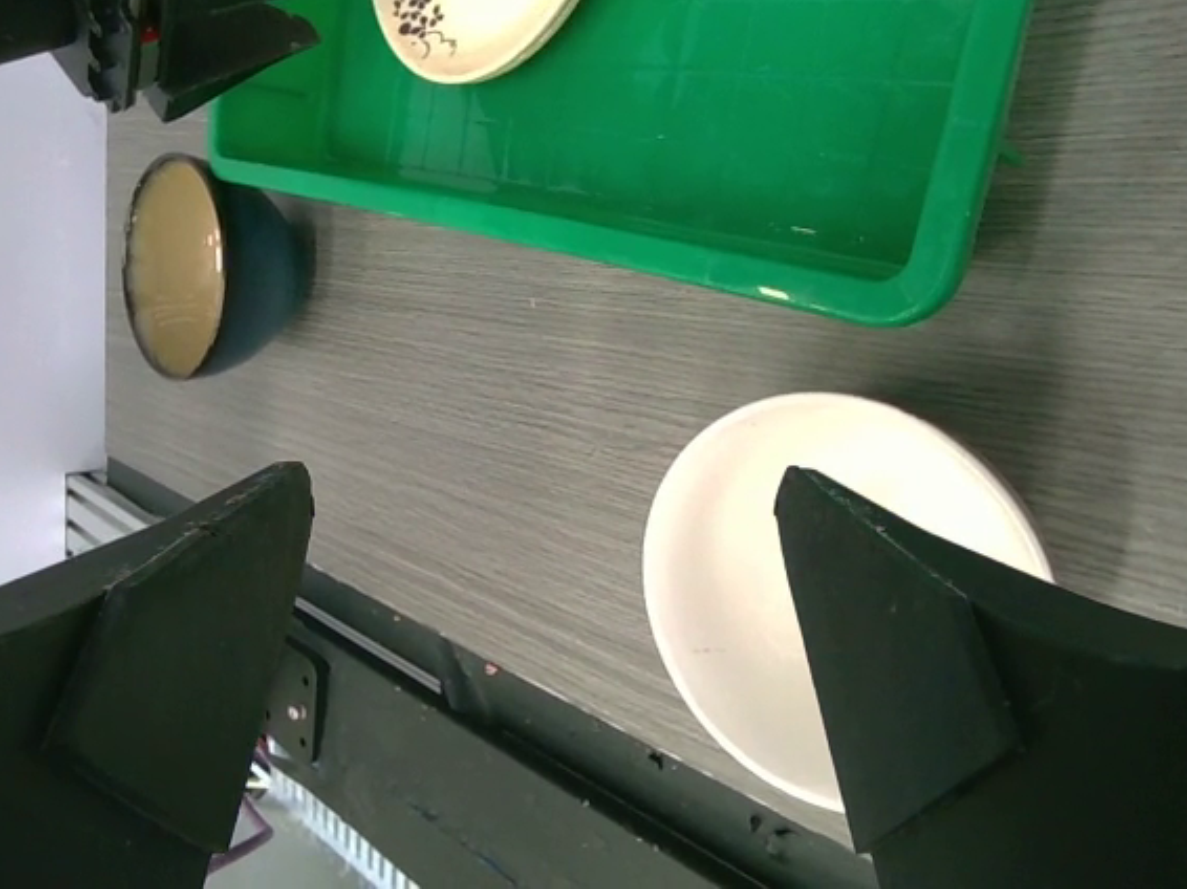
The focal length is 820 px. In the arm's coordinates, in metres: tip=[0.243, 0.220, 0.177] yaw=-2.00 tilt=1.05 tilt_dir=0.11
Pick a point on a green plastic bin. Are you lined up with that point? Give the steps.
Green plastic bin: at (764, 112)
Where the gripper would land if it went straight down: (820, 438)
Offset right in the image ≈ -0.039 m
Offset up in the image ≈ 0.110 m
Image right, in the arm's axes = (cos(yaw), sin(yaw)) = (cos(-2.00), sin(-2.00)) = (-0.416, -0.909)
Image up, in the arm's axes = (-sin(yaw), cos(yaw)) = (0.909, -0.416)
Move = offset right × image right + offset up × image up = -0.039 × (-0.416, -0.909) + 0.110 × (0.909, -0.416) = (0.116, -0.010) m
Goal = tip + move = (0.243, 0.220) + (0.116, -0.010) = (0.359, 0.210) m
Distance to move = √(0.116² + (-0.010)²) = 0.116 m
Lined up (within 0.02 m)? 0.116 ≥ 0.02, so no
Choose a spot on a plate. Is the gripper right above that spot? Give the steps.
Plate: at (716, 586)
Where the gripper would land if it went straight down: (820, 438)
Offset right in the image ≈ -0.034 m
Offset up in the image ≈ -0.050 m
Image right, in the arm's axes = (cos(yaw), sin(yaw)) = (cos(-2.00), sin(-2.00)) = (-0.416, -0.909)
Image up, in the arm's axes = (-sin(yaw), cos(yaw)) = (0.909, -0.416)
Move = offset right × image right + offset up × image up = -0.034 × (-0.416, -0.909) + (-0.050) × (0.909, -0.416) = (-0.031, 0.052) m
Goal = tip + move = (0.243, 0.220) + (-0.031, 0.052) = (0.212, 0.272) m
Distance to move = √((-0.031)² + 0.052²) = 0.061 m
Lined up (within 0.02 m)? 0.061 ≥ 0.02, so no
